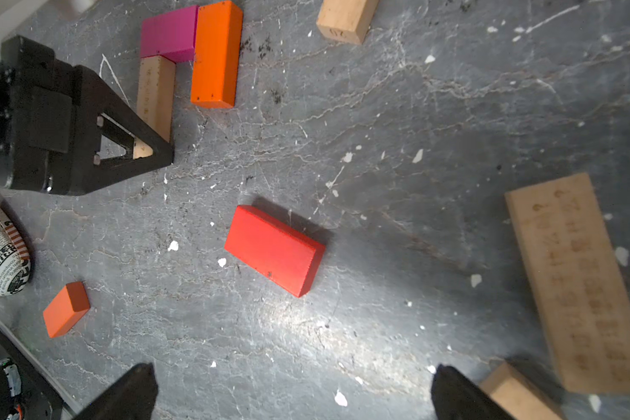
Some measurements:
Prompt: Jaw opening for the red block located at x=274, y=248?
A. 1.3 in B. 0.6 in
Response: A

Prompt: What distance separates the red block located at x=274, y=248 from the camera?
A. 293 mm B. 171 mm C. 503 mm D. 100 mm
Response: B

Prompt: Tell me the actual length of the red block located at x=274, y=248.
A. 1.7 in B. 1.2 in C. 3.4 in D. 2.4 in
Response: D

